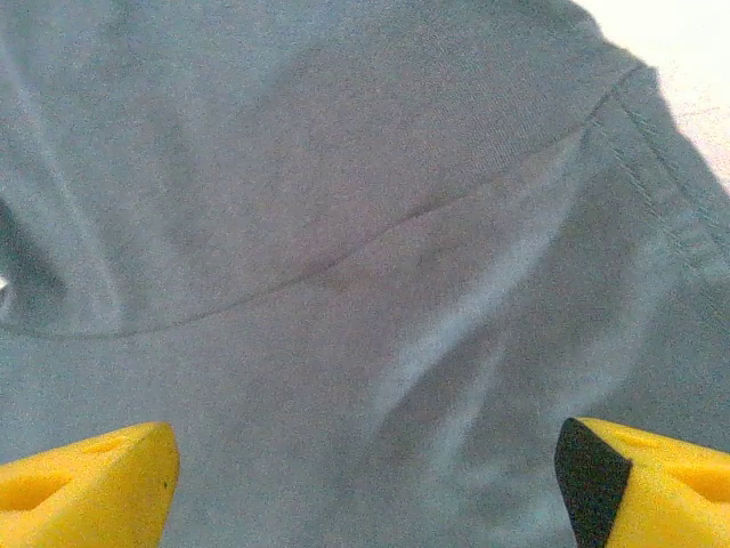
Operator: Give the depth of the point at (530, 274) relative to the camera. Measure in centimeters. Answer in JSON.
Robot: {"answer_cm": 12.6}
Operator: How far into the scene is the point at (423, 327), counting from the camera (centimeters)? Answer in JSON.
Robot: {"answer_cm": 13.6}
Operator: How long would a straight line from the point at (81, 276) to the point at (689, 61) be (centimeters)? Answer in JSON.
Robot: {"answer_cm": 20.7}
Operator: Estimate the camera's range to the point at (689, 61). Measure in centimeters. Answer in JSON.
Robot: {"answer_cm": 11.2}
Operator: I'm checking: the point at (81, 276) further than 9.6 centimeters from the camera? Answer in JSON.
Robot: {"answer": true}
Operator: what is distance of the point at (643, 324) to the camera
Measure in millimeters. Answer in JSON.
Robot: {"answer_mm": 119}
